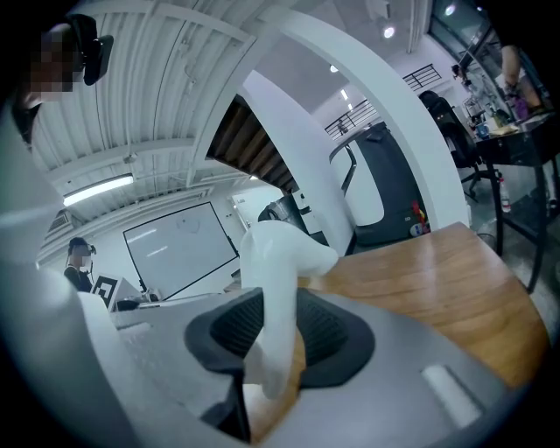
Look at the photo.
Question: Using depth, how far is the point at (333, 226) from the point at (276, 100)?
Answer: 6.8 ft.

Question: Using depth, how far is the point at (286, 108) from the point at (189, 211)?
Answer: 7.0 ft.

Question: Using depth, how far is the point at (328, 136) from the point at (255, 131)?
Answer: 7.0 ft.

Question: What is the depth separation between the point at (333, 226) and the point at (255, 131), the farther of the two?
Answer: 2.7 ft.

